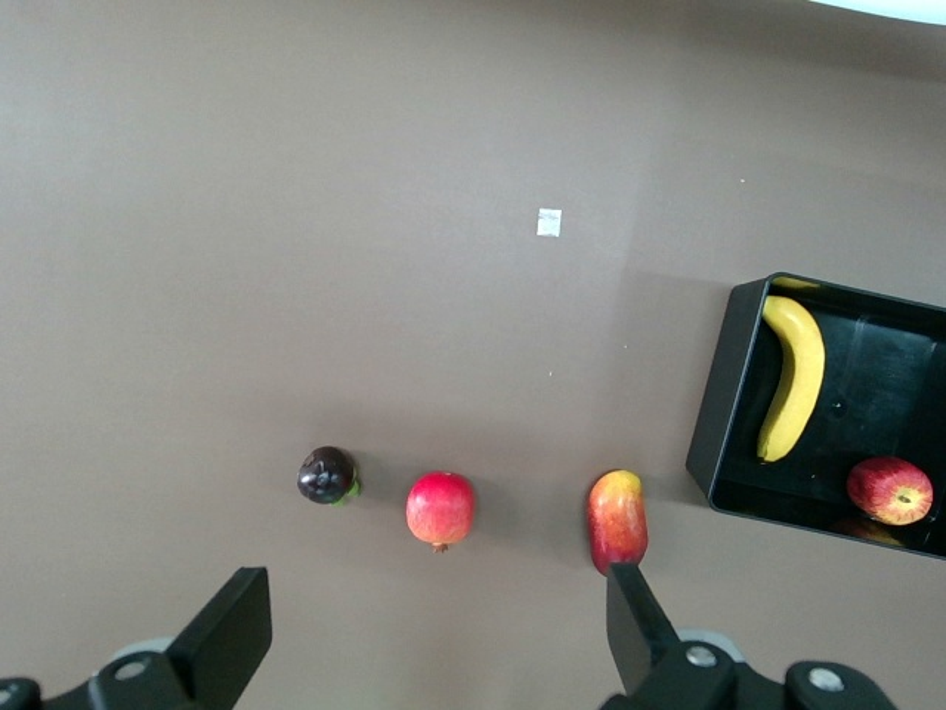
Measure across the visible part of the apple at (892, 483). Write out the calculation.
Real span ≈ 7.0 cm
Endpoints: (876, 517), (904, 460)
Span in pixels = √((904 - 876)² + (517 - 460)²) = 64 px
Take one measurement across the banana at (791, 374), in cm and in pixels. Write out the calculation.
Real span ≈ 16.3 cm
Endpoints: (788, 451), (795, 302)
Span in pixels = √((795 - 788)² + (451 - 302)²) = 149 px
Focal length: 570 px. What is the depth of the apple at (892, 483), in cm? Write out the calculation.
Depth = focal length × real span / span in pixels = 570 × 7.0 / 64 = 62.3 cm
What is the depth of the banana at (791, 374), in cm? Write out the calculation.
Depth = focal length × real span / span in pixels = 570 × 16.3 / 149 = 62.4 cm
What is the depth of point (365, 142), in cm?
62.0
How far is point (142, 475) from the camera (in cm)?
67.8
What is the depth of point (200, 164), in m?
0.627
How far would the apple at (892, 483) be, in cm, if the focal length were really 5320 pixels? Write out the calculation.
Depth = focal length × real span / span in pixels = 5320 × 7.0 / 64 = 581.9 cm
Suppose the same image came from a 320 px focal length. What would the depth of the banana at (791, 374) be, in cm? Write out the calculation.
Depth = focal length × real span / span in pixels = 320 × 16.3 / 149 = 35.0 cm
